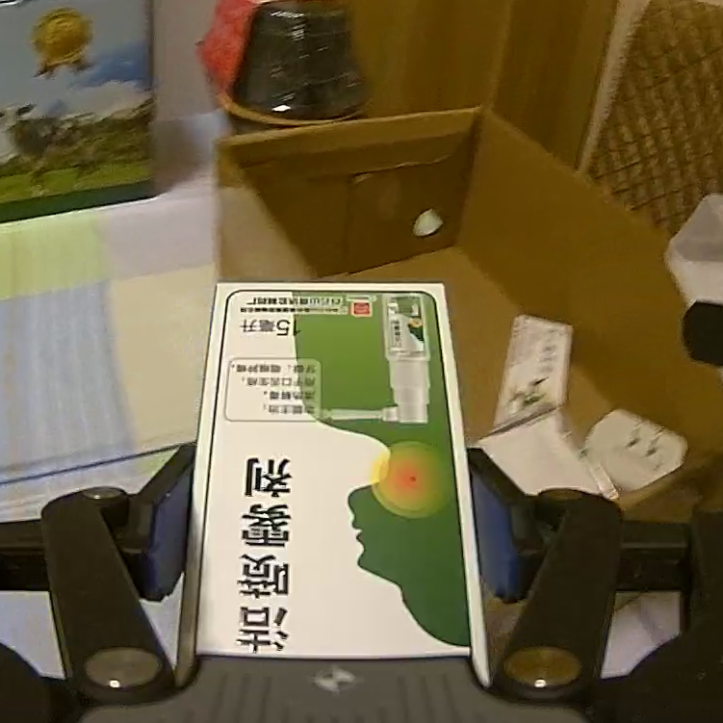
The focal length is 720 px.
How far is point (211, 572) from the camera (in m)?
0.116
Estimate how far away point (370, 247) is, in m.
0.560
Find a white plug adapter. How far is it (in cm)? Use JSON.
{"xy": [633, 447], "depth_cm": 39.3}
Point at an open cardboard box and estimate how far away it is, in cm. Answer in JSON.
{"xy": [542, 245], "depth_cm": 50.4}
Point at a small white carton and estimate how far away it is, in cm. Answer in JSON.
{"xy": [532, 370], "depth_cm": 44.9}
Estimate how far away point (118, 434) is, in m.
0.420
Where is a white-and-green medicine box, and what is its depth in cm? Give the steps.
Position in the image: (335, 476)
Edge pixels: (195, 482), (469, 482)
Span in pixels = 469 - 195 = 274 px
True span ≈ 5.1 cm
Distance = focal length * true span / span in pixels = 720 * 5.1 / 274 = 13.4 cm
